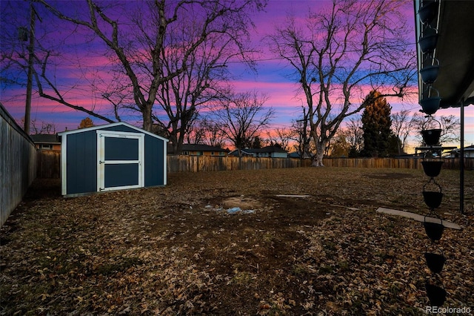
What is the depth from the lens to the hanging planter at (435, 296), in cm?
158.2
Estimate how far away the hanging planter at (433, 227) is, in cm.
176.5
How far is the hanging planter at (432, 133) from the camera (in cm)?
186.5
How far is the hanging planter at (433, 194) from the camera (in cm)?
178.6
